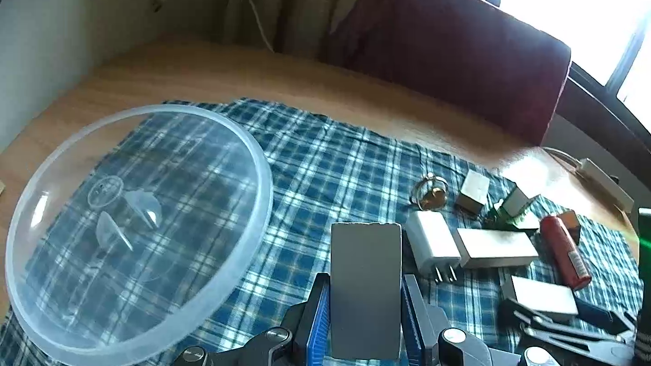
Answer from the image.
The grey-white flat block at (366, 251) is roughly 1 inch across.
Looking at the grey-white flat block at (366, 251) and the checked cloth at (345, 178), the one further back is the checked cloth.
The grey-white flat block at (366, 251) and the checked cloth at (345, 178) sit about 6 inches from each other.
